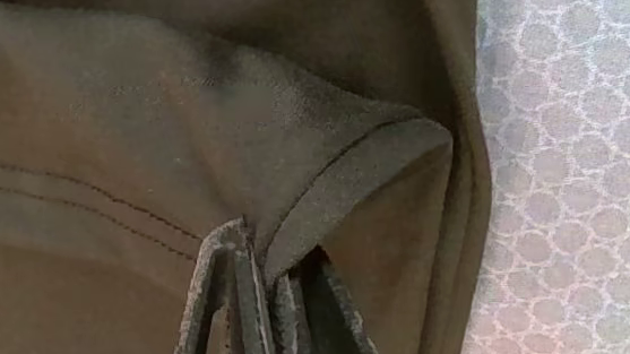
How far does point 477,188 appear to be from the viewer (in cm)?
14.9

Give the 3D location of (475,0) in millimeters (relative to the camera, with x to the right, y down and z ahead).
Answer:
(28, -32, 144)

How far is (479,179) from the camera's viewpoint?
0.148 metres

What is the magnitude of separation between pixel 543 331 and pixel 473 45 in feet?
0.209

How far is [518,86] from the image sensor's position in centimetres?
14.9

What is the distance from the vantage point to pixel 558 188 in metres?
0.153

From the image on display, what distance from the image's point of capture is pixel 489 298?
0.162 m

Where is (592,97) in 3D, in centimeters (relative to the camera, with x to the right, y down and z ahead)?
(5.0, -1.4, 14.6)

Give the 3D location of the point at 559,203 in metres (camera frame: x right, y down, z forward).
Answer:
(0.047, 0.006, 0.153)

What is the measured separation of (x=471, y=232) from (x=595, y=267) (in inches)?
1.02

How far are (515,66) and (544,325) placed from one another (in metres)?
0.055

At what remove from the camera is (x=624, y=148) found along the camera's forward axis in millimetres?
147

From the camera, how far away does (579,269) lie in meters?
0.156

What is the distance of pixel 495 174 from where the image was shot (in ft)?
0.504

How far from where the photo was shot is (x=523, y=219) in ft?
0.513
